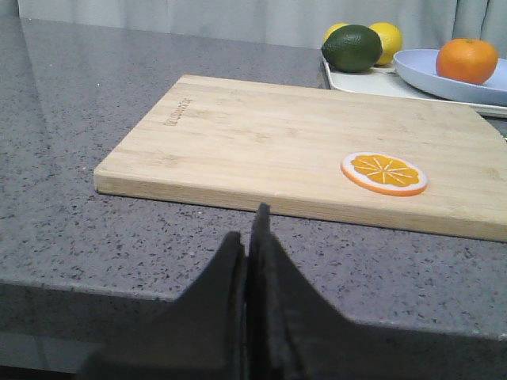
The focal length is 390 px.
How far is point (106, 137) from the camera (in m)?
0.334
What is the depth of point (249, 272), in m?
0.114
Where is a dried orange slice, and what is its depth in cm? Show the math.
Location: (383, 173)
Edge pixels: (341, 163), (426, 184)
Span in pixels = √((426 − 341)² + (184 − 163)²) = 88 px
Physical span ≈ 5.8 cm
Distance = focal length × physical span / span in pixels = 390 × 5.8 / 88 = 25.7 cm
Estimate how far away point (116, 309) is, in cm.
18.9
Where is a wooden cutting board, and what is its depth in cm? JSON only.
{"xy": [224, 142], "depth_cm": 30.5}
